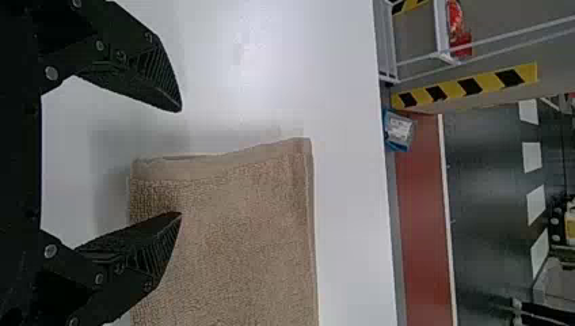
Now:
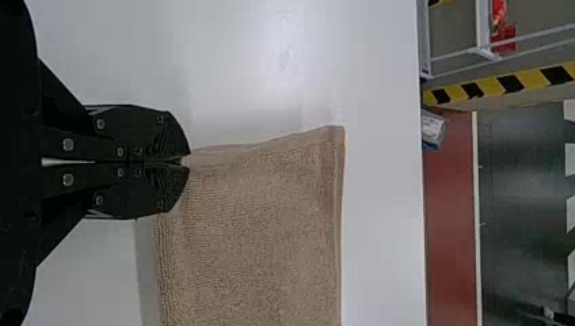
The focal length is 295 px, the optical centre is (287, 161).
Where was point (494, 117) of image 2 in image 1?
[458, 119]
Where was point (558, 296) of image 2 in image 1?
[524, 287]
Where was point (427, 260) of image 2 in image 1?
[403, 259]
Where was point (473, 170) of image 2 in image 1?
[442, 170]
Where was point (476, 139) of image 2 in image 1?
[443, 140]
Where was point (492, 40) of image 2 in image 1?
[451, 45]
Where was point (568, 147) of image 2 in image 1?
[525, 145]
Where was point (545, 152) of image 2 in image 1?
[506, 151]
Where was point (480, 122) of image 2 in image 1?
[446, 124]
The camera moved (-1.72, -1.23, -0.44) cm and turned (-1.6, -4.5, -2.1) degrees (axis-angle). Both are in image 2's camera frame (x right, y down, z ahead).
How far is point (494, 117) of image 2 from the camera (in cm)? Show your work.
Match in image 1: (458, 119)
Lens distortion: small
Without the rotation = (458, 119) rotated by (1.6, 4.5, 2.1) degrees = (493, 115)
Shift in y = 115 - 117 = -2 px, too small to triangulate
Estimated depth ≈ 286.3 cm
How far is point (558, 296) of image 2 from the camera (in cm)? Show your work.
Match in image 1: (524, 287)
Lens distortion: small
Without the rotation = (524, 287) rotated by (1.6, 4.5, 2.1) degrees = (556, 295)
Shift in x = 556 - 558 = -2 px, too small to triangulate
Estimated depth ≈ 437.4 cm
